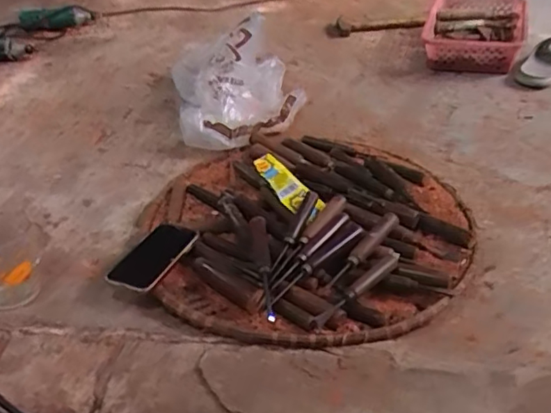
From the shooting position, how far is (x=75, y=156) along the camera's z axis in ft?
3.382

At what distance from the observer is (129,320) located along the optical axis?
69.9 cm

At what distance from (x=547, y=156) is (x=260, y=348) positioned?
0.733 meters

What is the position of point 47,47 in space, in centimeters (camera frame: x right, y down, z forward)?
(-58.8, -41.0, 142.6)

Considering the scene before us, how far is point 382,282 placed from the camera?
738 mm

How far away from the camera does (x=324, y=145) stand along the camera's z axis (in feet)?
3.368

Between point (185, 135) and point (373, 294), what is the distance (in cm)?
52.3

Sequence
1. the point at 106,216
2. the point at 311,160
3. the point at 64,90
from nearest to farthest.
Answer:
the point at 106,216
the point at 311,160
the point at 64,90

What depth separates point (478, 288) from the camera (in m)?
0.779

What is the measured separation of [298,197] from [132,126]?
0.442 m

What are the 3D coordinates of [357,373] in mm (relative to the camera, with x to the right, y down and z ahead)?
(92, 188, 621)

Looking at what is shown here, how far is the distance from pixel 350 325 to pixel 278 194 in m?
0.264

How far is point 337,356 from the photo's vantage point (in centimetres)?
63.5

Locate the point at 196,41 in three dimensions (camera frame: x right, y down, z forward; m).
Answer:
(-0.195, -0.407, 1.361)

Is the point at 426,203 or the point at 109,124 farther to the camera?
the point at 109,124

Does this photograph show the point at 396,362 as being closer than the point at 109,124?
Yes

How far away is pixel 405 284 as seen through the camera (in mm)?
731

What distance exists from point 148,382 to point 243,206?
1.067 ft

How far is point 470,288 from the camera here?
0.773 metres

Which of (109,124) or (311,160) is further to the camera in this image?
(109,124)

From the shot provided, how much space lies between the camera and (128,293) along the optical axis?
74.1 cm

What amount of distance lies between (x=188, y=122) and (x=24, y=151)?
1.045 ft

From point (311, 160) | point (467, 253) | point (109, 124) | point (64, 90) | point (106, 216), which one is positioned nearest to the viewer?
point (467, 253)
